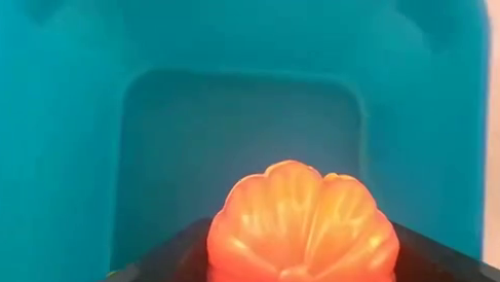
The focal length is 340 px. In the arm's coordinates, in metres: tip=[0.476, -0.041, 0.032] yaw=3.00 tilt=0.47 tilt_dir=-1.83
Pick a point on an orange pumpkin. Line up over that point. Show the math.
Orange pumpkin: at (304, 242)
Where the gripper would land: (288, 241)
Gap right in the image ≈ 0.000 m
Gap up in the image ≈ 0.001 m
Image right, in the arm's axes = (cos(yaw), sin(yaw)) = (cos(3.00), sin(3.00)) = (-0.990, 0.141)
Image up, in the arm's axes = (-sin(yaw), cos(yaw)) = (-0.141, -0.990)
Move = gap right × image right + gap up × image up = 0.000 × (-0.990, 0.141) + 0.001 × (-0.141, -0.990) = (0.000, -0.001) m
New position = tip + move = (0.476, -0.041) + (0.000, -0.001) = (0.476, -0.042) m
Length of the move = √(0.000² + (-0.001)²) = 0.001 m
Already lined up (within 0.02 m)? 0.001 < 0.02, so yes
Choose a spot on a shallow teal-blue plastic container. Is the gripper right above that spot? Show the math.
Shallow teal-blue plastic container: at (149, 97)
Where the gripper would land: (288, 241)
Gap right in the image ≈ -0.055 m
Gap up in the image ≈ 0.061 m
Image right, in the arm's axes = (cos(yaw), sin(yaw)) = (cos(3.00), sin(3.00)) = (-0.990, 0.141)
Image up, in the arm's axes = (-sin(yaw), cos(yaw)) = (-0.141, -0.990)
Move = gap right × image right + gap up × image up = -0.055 × (-0.990, 0.141) + 0.061 × (-0.141, -0.990) = (0.046, -0.068) m
New position = tip + move = (0.476, -0.041) + (0.046, -0.068) = (0.522, -0.109) m
Length of the move = √(0.046² + (-0.068)²) = 0.082 m
Lined up (within 0.02 m)? 0.082 ≥ 0.02, so no
